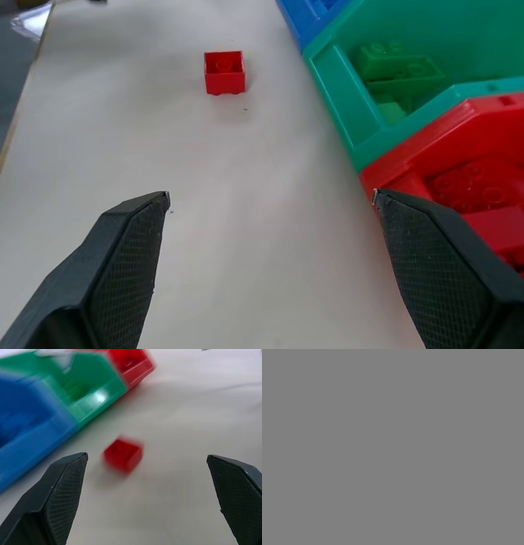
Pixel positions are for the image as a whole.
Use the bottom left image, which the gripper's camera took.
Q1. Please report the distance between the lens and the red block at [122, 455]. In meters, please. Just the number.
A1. 0.18

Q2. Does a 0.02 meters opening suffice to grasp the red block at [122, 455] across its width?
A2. No.

